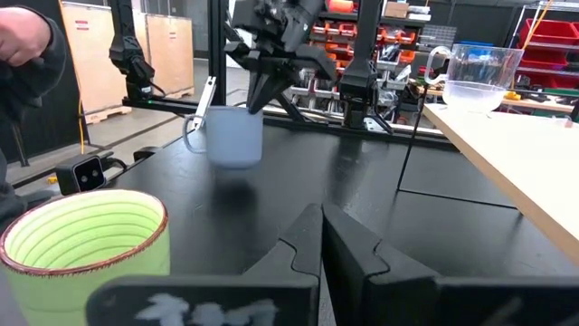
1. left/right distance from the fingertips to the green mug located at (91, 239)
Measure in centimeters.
left: 15.7
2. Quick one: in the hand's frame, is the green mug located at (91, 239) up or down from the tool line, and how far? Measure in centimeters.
down: 7.1
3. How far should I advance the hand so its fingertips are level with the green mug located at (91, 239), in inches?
3.3
